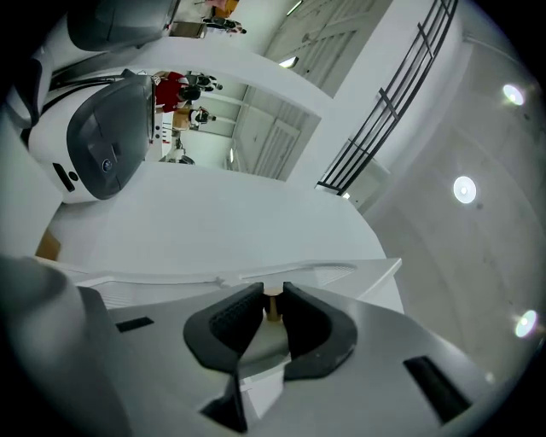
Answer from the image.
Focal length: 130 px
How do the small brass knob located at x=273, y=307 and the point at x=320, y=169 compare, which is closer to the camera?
The small brass knob located at x=273, y=307, it seems.
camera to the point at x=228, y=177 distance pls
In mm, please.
1050 millimetres.
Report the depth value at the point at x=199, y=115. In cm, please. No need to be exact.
Estimated at 320 centimetres.
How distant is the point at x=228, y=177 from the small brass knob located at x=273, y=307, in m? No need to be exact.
Just about 1.12 metres.
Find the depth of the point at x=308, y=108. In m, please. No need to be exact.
Approximately 0.87 metres.
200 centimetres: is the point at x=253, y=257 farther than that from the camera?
no
